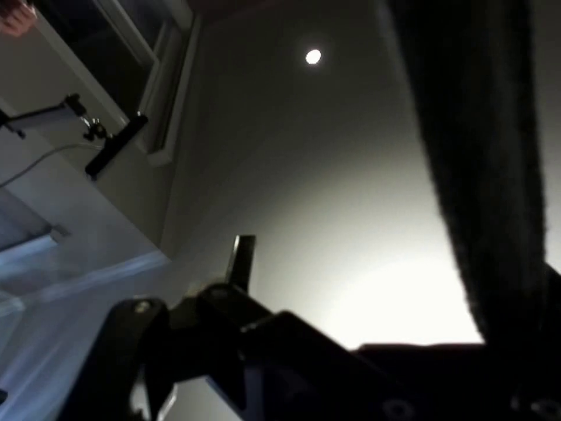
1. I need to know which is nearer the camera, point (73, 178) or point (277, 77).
Point (73, 178)
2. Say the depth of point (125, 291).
Roughly 2.36 metres
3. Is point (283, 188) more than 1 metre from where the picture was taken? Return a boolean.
True
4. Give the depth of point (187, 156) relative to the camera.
Roughly 2.96 metres
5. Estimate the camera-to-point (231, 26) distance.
Roughly 4.12 metres
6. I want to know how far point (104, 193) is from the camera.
Roughly 2.12 metres
